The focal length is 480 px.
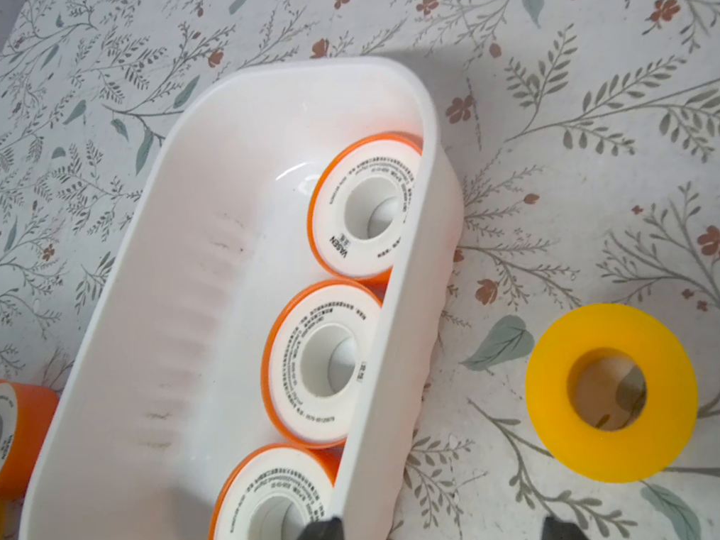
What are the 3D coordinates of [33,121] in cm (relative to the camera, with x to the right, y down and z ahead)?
(-31.8, -13.8, 54.3)

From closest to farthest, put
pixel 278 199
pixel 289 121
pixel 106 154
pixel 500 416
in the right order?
pixel 500 416, pixel 289 121, pixel 278 199, pixel 106 154

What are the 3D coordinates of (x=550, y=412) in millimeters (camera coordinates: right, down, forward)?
(71, 49, 165)

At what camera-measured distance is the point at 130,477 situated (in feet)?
0.874

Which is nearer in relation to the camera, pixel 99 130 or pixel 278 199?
pixel 278 199

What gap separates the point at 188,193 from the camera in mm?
282

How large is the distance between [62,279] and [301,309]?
27.1cm

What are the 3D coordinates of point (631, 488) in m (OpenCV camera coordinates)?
(0.103, 0.077, 0.164)

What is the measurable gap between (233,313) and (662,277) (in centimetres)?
23.2

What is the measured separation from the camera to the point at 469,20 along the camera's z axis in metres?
0.278

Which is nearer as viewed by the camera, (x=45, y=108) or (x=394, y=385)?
(x=394, y=385)

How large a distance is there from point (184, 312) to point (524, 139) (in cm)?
20.5

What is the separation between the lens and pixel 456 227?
223 mm

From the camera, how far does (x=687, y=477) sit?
15.5 centimetres

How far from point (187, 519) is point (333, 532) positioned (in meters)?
0.213

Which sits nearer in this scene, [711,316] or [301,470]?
[711,316]

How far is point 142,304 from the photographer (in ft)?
0.881

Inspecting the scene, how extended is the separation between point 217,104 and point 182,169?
0.038 metres

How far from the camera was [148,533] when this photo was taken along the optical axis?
0.265 metres

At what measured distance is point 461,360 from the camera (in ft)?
0.708

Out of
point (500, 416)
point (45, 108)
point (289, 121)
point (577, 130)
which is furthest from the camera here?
point (45, 108)

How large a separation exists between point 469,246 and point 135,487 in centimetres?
20.9

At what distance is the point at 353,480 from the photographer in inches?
6.28
